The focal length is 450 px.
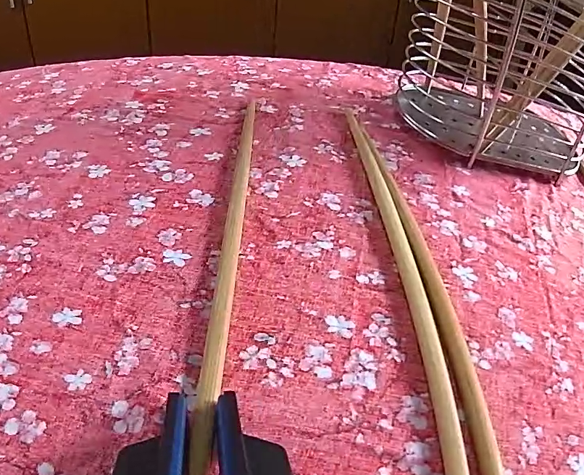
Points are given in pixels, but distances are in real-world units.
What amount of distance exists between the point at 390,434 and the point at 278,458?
0.182ft

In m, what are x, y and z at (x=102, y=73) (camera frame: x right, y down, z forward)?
(-0.131, -0.123, 0.290)

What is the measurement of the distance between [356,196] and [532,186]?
13.3cm

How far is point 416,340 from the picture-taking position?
15.7 cm

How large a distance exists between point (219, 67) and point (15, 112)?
0.480 ft

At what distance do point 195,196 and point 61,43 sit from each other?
1321mm

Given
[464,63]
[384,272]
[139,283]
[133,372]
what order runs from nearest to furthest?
[133,372] < [139,283] < [384,272] < [464,63]

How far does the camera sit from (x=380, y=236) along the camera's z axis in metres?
0.195

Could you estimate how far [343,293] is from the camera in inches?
6.60

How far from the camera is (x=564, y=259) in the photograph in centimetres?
20.9

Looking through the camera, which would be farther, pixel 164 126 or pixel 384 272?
pixel 164 126

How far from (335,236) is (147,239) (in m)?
0.078

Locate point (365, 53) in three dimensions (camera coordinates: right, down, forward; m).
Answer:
(0.262, -0.606, 1.382)

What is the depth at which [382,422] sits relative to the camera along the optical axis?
13.1cm

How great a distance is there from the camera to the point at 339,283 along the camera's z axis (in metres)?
0.171

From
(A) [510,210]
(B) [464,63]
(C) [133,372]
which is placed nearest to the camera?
(C) [133,372]

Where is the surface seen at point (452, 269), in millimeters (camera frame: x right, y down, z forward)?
(71, 12, 188)

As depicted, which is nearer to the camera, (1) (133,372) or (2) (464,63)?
(1) (133,372)

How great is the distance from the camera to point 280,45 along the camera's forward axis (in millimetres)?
1330

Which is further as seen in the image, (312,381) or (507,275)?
(507,275)

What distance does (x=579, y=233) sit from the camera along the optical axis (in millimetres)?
230

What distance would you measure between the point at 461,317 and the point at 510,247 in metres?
0.063

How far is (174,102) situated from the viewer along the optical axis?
26.0 centimetres
